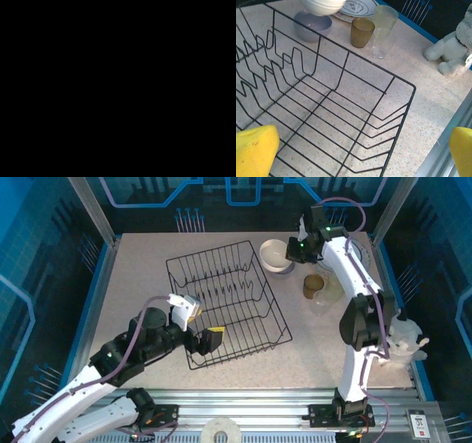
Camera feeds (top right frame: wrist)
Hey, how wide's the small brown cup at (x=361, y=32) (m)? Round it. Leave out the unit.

0.07

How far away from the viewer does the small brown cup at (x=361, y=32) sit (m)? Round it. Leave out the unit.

0.51

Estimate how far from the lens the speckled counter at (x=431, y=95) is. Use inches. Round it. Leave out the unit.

20

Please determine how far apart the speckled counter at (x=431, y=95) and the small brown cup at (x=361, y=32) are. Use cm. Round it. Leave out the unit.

28

